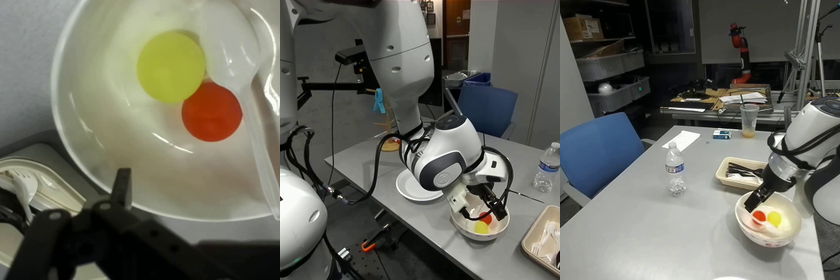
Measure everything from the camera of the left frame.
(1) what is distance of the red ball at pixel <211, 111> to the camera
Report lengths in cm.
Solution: roughly 17.6 cm
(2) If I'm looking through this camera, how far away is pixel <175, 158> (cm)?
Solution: roughly 23.4 cm
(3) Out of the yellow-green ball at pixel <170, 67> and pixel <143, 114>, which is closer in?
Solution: the yellow-green ball at pixel <170, 67>
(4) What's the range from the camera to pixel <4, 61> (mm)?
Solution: roughly 206 mm
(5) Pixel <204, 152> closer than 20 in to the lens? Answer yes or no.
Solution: yes
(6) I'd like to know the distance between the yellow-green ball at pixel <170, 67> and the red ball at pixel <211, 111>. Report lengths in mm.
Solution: roughly 37 mm
